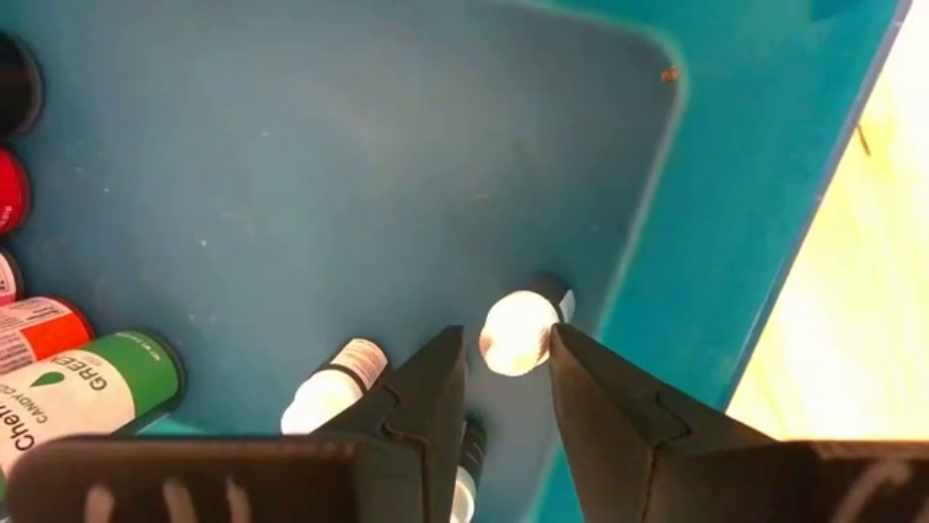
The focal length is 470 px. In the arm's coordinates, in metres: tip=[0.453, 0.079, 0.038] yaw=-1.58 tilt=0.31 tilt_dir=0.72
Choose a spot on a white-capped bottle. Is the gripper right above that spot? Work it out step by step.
White-capped bottle: pixel (337, 385)
Spot straight below the gripper: (511, 347)
Offset right in the picture ≈ -0.047 m
Offset up in the picture ≈ -0.014 m
Picture right, in the arm's axes = (cos(yaw), sin(yaw)) = (cos(-1.58), sin(-1.58)) = (-0.009, -1.000)
Picture up, in the arm's axes = (-sin(yaw), cos(yaw)) = (1.000, -0.009)
Move = offset right × picture right + offset up × picture up = -0.047 × (-0.009, -1.000) + (-0.014) × (1.000, -0.009) = (-0.014, 0.047) m
Target = tip + move = (0.453, 0.079) + (-0.014, 0.047) = (0.439, 0.126) m
Distance to move = √((-0.014)² + 0.047²) = 0.049 m
Lined up (within 0.02 m)? 0.049 ≥ 0.02, so no
